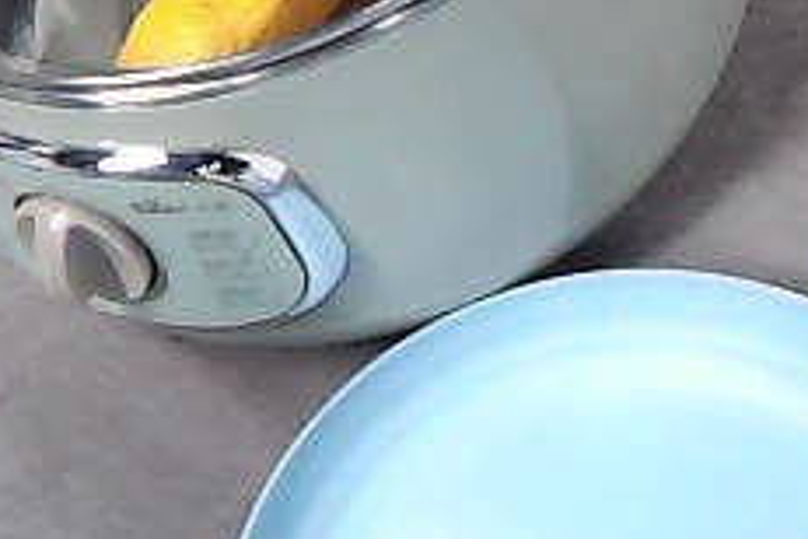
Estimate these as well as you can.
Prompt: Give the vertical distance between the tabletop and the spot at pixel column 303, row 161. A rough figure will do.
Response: Roughly 10 cm

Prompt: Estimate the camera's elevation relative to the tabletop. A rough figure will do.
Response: Roughly 39 cm

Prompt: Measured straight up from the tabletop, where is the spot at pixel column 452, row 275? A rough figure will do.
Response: Roughly 4 cm

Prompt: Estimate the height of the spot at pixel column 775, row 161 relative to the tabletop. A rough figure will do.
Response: Roughly 0 cm

